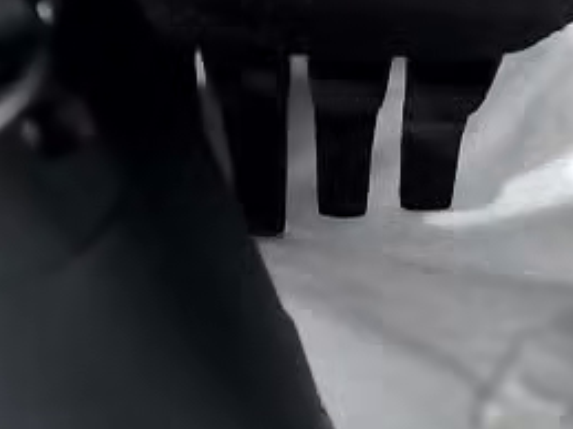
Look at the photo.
direct distance pixel (443, 107)–pixel (36, 288) (inches): 3.1
camera range to pixel (36, 288) (inches): 2.5
straight-line distance pixel (49, 255) to pixel (235, 385) (inches): 1.1
depth to pixel (235, 385) (inches): 3.0
pixel (49, 255) camera distance (inches): 2.4
pixel (443, 107) depth (from camera) (inches): 4.6
